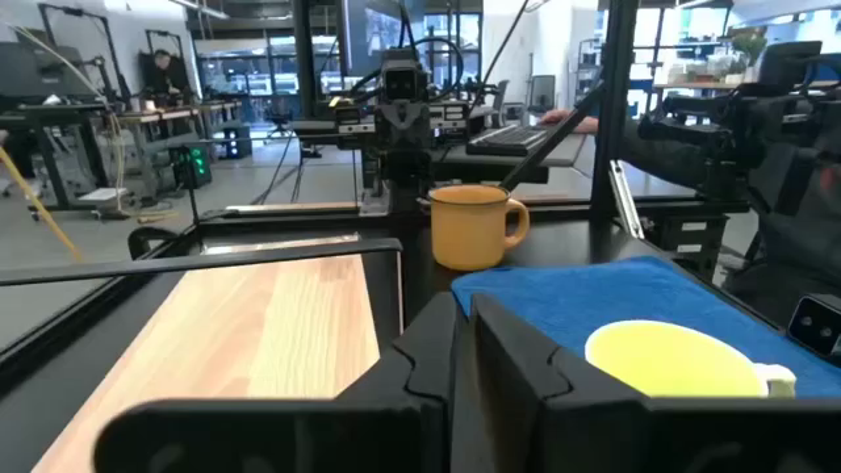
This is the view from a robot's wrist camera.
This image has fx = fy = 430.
Question: To close the sideways distance to the amber mug, should the arm shift right or left as seen by the wrist camera?
Answer: right

Question: With columns numbered from the right edge, is the column shift that would bring the blue cloth near [568, 300] to the centre negative or positive?
Answer: positive

